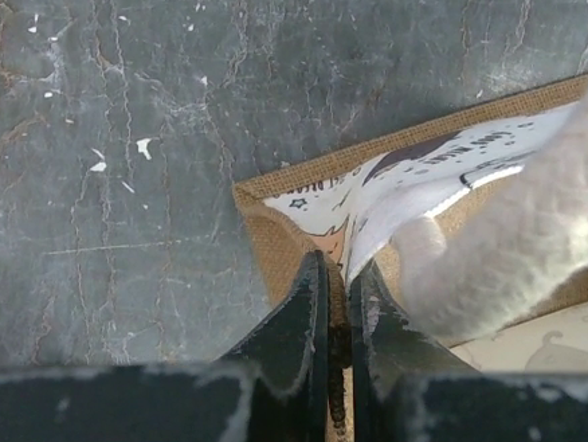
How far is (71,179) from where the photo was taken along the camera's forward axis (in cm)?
27.9

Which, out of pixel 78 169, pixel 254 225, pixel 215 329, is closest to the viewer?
pixel 254 225

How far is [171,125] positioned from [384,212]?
0.530 feet

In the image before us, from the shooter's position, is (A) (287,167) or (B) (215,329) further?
(B) (215,329)

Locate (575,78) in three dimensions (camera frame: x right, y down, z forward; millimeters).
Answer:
(154, -78, 267)

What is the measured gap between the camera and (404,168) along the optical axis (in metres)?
0.18

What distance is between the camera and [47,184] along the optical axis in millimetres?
280

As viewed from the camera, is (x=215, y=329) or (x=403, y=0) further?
(x=215, y=329)

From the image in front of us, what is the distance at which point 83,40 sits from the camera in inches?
10.39

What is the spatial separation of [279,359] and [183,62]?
8.61 inches

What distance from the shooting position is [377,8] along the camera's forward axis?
261 mm

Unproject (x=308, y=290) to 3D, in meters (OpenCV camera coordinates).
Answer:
(0.003, 0.015, 0.112)

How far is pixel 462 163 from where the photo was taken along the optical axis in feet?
0.50

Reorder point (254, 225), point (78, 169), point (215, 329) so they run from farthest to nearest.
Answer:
point (215, 329) > point (78, 169) > point (254, 225)

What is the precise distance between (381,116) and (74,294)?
18.9 cm

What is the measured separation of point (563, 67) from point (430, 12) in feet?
0.26

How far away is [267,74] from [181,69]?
43mm

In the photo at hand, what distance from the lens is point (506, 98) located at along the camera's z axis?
0.886 feet

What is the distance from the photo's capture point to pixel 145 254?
0.947 feet

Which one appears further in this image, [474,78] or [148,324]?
[148,324]

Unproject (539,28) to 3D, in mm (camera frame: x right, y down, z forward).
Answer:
(131, -103, 263)

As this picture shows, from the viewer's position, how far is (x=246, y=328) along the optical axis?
299mm

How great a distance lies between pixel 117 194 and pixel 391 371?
0.777ft
